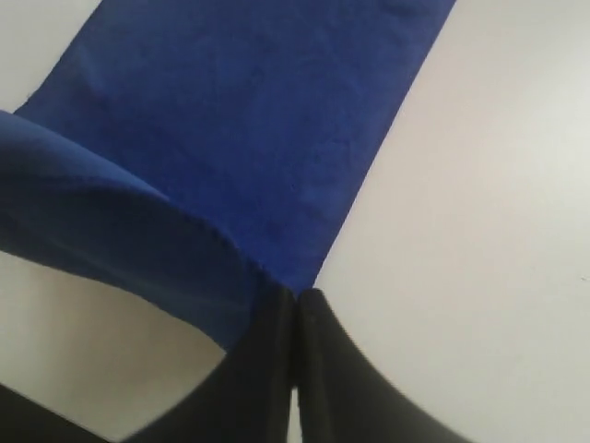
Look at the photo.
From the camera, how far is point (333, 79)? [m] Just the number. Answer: 0.413
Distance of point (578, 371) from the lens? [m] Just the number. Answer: 0.360
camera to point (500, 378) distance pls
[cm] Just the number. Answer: 35.8
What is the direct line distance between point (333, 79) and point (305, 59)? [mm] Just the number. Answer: 32
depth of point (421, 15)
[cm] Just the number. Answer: 43.0
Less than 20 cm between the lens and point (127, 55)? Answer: No
